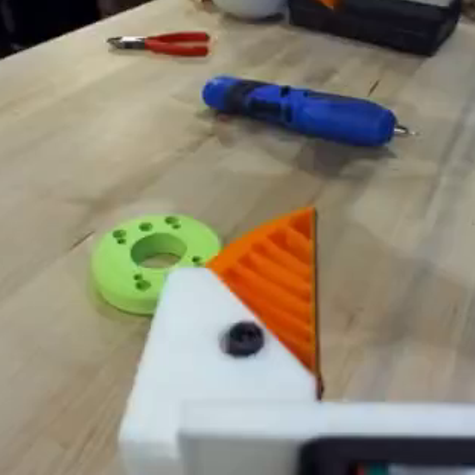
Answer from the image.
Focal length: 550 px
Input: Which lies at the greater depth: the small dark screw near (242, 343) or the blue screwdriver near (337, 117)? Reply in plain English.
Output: The blue screwdriver, it's more distant.
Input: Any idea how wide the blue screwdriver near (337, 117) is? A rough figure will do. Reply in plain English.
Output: Roughly 4 cm.
